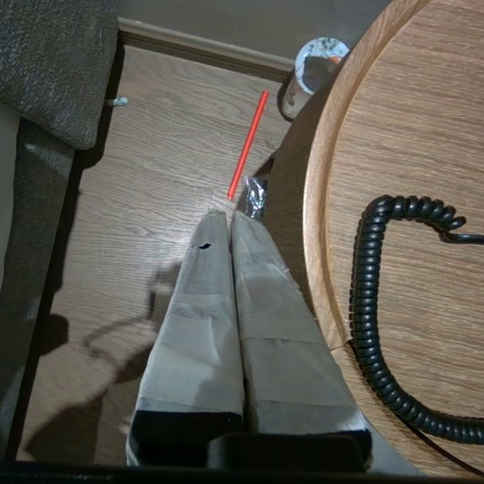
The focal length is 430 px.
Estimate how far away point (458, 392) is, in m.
0.289
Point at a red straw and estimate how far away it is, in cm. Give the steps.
Location: (247, 144)
Edge pixels: (229, 199), (266, 90)
Apparent size = √((266 - 229)² + (199 - 90)²) = 115 px
Real size ≈ 24.1 cm
Depth = focal length · real size / apparent size = 430 · 24.1 / 115 = 90.1 cm
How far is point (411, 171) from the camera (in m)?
0.288
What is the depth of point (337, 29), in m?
0.686
